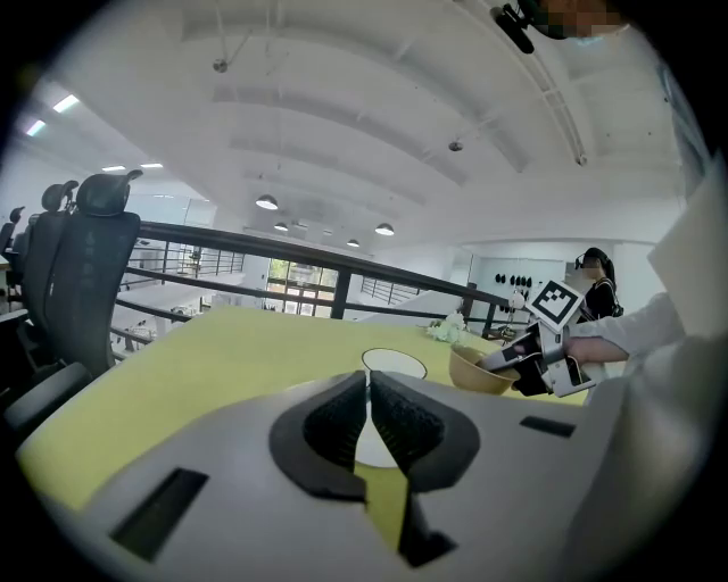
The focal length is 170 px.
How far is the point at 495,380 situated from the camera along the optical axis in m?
0.182

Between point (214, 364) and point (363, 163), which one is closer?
point (214, 364)

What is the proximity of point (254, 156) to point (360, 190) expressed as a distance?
112.40 inches

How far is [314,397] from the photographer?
72 millimetres

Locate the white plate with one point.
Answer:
(394, 365)

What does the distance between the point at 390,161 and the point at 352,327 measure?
398.0 centimetres

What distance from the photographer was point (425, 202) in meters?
4.470

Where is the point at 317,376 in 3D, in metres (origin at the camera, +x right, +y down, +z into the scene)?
(-0.080, 0.152, 0.273)

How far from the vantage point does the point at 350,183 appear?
412.1cm

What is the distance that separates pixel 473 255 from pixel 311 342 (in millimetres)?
5535

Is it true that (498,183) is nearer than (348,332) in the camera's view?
No

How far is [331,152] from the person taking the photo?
3.166 m

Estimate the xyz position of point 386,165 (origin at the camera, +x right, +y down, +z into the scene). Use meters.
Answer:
(0.498, -2.801, 3.348)

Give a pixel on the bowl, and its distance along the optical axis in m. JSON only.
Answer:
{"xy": [479, 372], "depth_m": 0.195}

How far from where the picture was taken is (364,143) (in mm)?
2828

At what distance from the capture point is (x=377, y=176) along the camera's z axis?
376.9cm

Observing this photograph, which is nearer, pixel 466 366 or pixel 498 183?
pixel 466 366

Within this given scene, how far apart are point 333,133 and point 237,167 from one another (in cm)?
269.6

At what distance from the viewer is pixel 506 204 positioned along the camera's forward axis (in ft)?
8.266
